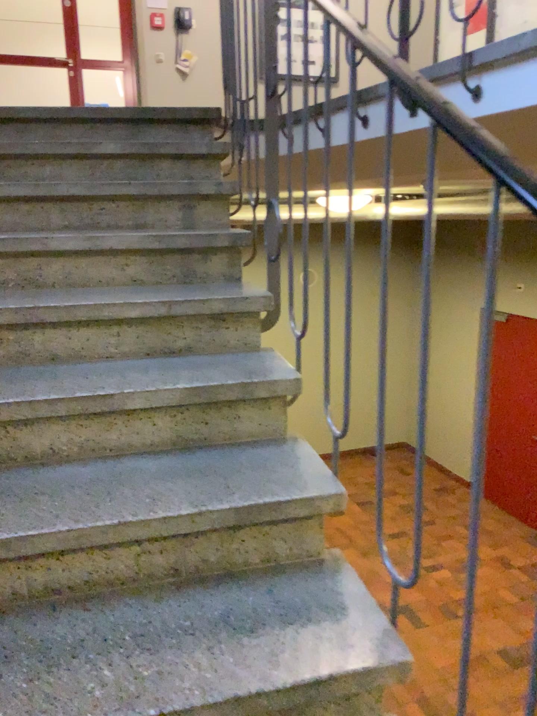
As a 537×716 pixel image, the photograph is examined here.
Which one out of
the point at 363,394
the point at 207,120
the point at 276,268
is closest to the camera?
the point at 363,394

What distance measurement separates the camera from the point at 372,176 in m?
2.53

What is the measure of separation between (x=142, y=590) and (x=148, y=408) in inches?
16.2

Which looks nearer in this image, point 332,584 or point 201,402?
point 332,584

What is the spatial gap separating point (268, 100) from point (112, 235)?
25.1 inches

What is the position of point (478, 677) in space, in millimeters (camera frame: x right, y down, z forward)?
(1459, 2260, 4109)

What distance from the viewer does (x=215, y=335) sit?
67.7 inches

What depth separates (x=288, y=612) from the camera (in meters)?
1.11

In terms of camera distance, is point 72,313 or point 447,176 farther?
point 447,176

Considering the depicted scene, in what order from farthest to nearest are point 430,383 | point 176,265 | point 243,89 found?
point 243,89, point 176,265, point 430,383

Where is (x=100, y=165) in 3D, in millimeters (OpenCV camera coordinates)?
(-637, -708, 2271)

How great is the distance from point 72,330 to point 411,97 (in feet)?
3.39

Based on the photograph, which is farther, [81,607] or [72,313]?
[72,313]

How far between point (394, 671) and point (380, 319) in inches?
23.8

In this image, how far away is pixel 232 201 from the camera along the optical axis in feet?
7.03

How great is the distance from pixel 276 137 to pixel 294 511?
1028 millimetres

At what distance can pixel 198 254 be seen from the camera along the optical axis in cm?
195

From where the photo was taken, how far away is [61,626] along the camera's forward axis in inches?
42.6

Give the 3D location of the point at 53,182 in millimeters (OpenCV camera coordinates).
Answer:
(-756, -594, 2096)

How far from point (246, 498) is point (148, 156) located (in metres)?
1.69

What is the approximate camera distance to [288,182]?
246cm

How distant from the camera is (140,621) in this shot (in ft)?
3.60

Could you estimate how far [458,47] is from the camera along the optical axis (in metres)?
1.74
